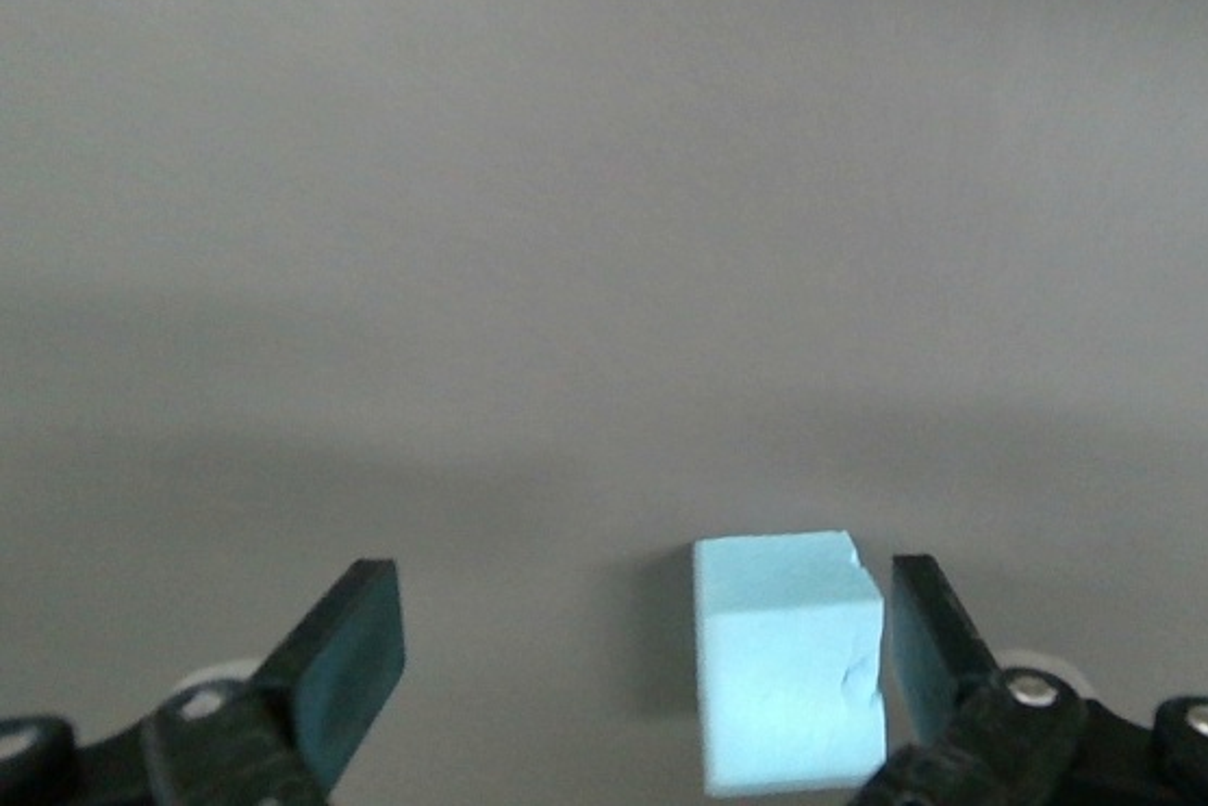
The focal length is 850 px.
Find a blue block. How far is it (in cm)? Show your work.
Location: (785, 659)
Endpoints: (695, 669), (881, 658)
Size in the image = √((881 - 695)² + (669 - 658)²) = 186 px
Real size ≈ 5.7 cm
Distance from the camera = focal length · real size / size in the image = 850 · 5.7 / 186 = 26.0 cm
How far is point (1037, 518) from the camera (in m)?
0.336
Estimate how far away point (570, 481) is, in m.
0.325
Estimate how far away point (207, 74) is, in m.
0.301
